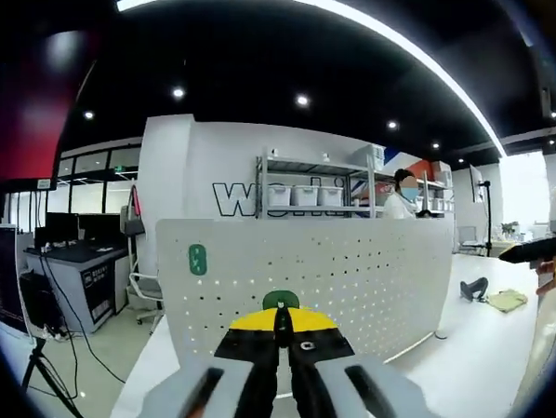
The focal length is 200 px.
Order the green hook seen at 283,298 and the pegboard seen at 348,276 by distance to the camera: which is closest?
the green hook

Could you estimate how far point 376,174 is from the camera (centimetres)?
approx. 269.3 cm

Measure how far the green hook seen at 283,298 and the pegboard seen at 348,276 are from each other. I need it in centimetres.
approx. 22.4 cm

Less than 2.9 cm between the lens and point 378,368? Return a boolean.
false

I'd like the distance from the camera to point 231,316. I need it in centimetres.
approx. 25.9 cm

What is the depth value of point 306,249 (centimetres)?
approx. 29.0 cm

